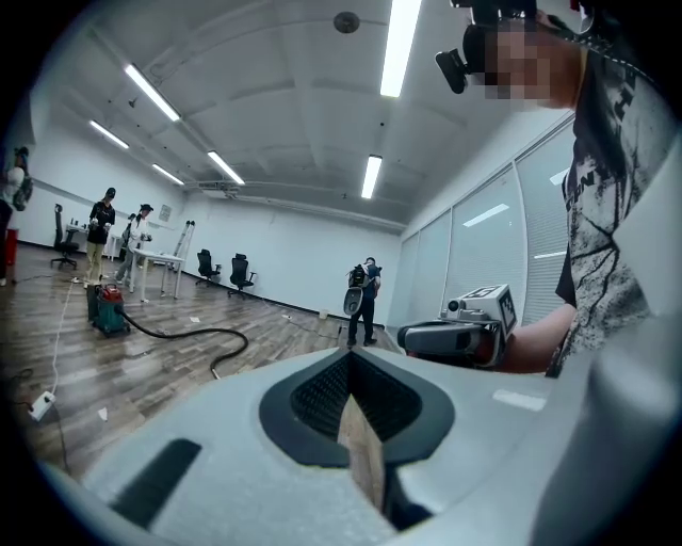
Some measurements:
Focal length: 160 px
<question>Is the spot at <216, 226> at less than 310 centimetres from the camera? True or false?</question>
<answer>False.</answer>
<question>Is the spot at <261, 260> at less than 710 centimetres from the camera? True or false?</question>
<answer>True.</answer>
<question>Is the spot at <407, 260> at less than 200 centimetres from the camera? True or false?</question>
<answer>False.</answer>
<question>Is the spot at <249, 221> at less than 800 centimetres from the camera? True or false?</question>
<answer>True.</answer>
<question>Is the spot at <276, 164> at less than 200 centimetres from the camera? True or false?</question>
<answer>False.</answer>
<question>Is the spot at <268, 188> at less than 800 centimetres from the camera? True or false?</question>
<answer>True.</answer>
